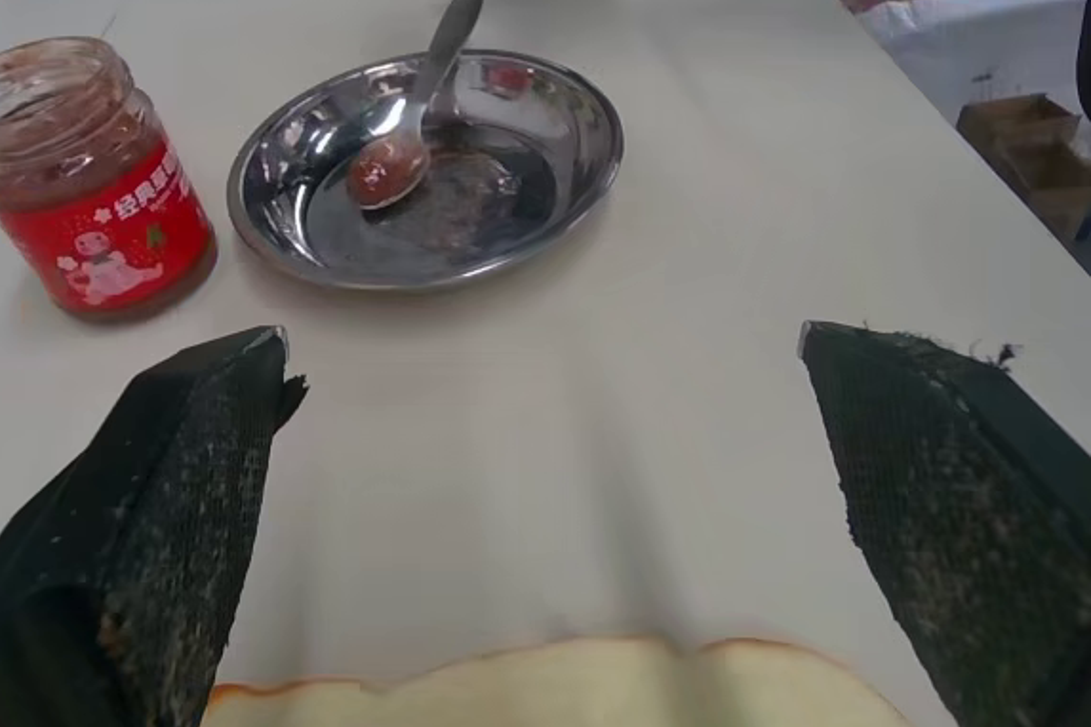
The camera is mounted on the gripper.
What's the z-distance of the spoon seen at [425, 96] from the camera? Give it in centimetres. approximately 31.3 centimetres
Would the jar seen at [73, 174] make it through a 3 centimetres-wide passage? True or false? false
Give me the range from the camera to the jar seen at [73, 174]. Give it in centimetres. approximately 22.0 centimetres
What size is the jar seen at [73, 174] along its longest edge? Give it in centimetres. approximately 9.0 centimetres
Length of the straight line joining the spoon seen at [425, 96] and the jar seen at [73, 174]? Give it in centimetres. approximately 14.2 centimetres
